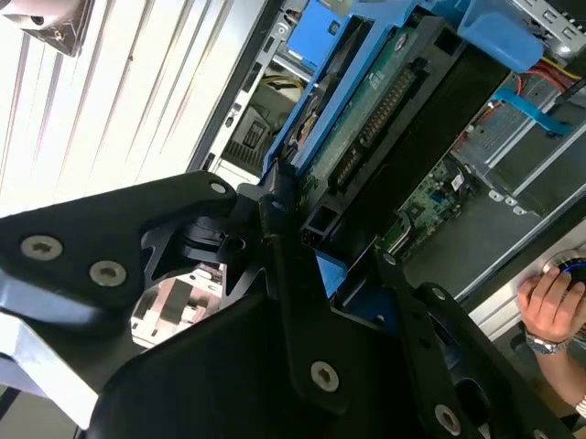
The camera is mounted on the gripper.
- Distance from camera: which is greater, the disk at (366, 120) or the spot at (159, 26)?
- The spot at (159, 26)
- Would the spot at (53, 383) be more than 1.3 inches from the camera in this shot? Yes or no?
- Yes
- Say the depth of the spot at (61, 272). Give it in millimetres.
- 65 millimetres
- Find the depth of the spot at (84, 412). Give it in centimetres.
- 6.3 centimetres
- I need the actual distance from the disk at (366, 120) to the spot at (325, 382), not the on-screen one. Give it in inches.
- 3.1 inches
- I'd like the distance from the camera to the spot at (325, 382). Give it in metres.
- 0.066 metres
